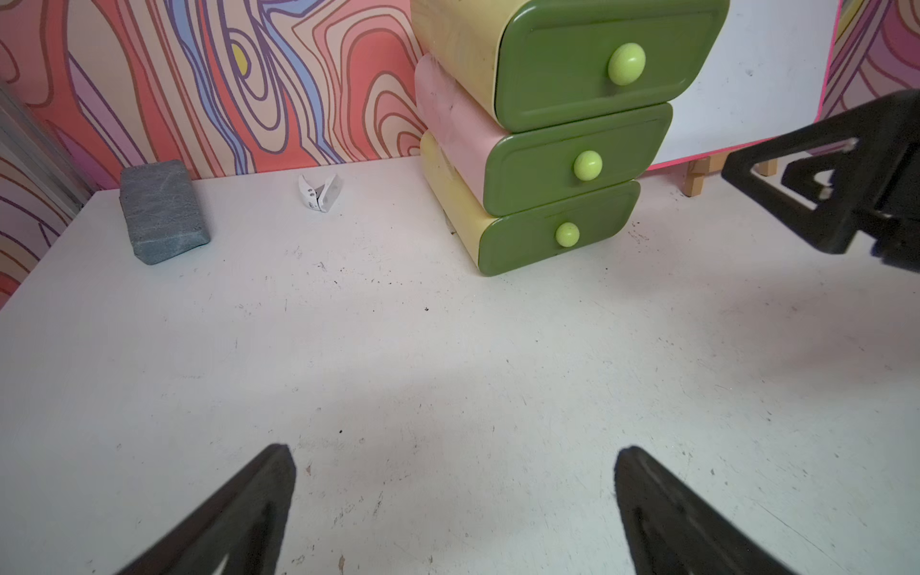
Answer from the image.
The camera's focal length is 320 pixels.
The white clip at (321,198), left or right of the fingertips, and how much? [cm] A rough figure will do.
Left by 18 centimetres.

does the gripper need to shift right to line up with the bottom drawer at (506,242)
Yep.

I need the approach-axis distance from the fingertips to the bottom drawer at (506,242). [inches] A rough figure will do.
9 inches.

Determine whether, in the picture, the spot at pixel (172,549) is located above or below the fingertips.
Below.

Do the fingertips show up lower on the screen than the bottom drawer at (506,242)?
Yep.

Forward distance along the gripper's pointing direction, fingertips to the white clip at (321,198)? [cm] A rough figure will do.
35 centimetres.

